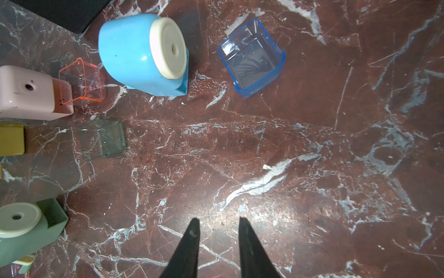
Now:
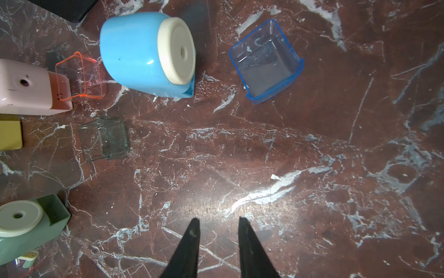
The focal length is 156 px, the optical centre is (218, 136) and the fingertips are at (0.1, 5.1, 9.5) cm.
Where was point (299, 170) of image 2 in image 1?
[289, 158]
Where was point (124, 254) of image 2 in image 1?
[121, 256]
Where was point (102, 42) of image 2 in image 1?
[101, 43]
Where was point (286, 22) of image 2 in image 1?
[269, 21]
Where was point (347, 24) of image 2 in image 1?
[324, 20]
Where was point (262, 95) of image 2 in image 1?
[251, 88]
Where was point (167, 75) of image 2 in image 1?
[159, 69]
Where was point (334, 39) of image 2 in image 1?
[314, 34]
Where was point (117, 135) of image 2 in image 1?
[115, 136]
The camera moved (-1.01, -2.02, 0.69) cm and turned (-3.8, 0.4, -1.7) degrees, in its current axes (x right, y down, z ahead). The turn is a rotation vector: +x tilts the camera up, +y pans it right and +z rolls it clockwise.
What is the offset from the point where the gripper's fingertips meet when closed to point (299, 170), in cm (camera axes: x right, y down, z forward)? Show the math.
In image 1: (289, 158)
Lens distortion: small
Corrected for the turn = (289, 158) rotated by (3.8, -0.4, 1.7) degrees = (287, 150)
Shift in y = 150 - 170 = -20 px
Pixels from centre = 150 - 136 = 14 px
Depth = (focal length · move down - pixels from centre · move ahead) / shift = (156 · (-2.02) - 14 · 0.69) / (-20) = (-315.12 - 9.66) / (-20) = -324.78 / (-20) = 16.2 cm
Right of the camera ≈ 8.4 cm
Down from the camera ≈ 3.2 cm
From the fingertips = (right, down, depth) - fingertips = (8.4, 3.2, 16.2) - (0.1, 5.1, 9.5) = (8.3, -1.9, 6.7) cm
Is that point where the fingertips would close? no
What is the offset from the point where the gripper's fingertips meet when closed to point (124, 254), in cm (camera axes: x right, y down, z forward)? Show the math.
In image 1: (121, 256)
Lens distortion: small
Corrected for the turn = (121, 256) rotated by (3.8, -0.4, 1.7) degrees = (121, 238)
Shift in y = 238 - 254 = -16 px
Pixels from centre = 238 - 136 = 102 px
Depth = (focal length · move down - pixels from centre · move ahead) / shift = (156 · (-2.02) - 102 · 0.69) / (-16) = (-315.12 - 70.38) / (-16) = -385.5 / (-16) = 24.1 cm
Right of the camera ≈ -14.5 cm
Down from the camera ≈ 17.0 cm
From the fingertips = (right, down, depth) - fingertips = (-14.5, 17.0, 24.1) - (0.1, 5.1, 9.5) = (-14.6, 11.9, 14.6) cm
Is that point where the fingertips would close? no
